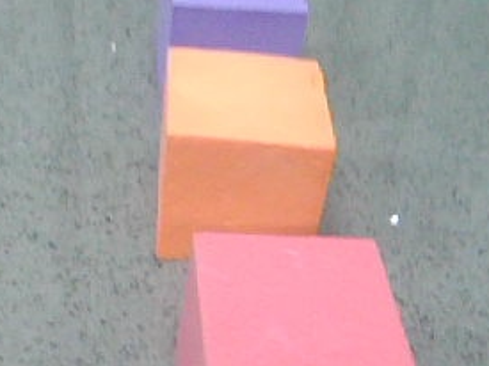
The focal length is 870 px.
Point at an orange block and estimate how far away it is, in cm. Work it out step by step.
Position in the image: (248, 148)
Edges: (160, 152), (332, 160)
Size in the image = √((332 - 160)² + (160 - 152)²) = 172 px
Actual size ≈ 6.3 cm
Depth = focal length × actual size / size in the image = 870 × 6.3 / 172 = 31.9 cm
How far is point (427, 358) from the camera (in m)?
0.335
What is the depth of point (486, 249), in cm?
38.5
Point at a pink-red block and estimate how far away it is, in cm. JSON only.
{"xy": [296, 352], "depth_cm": 24.7}
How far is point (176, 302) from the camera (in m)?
0.340
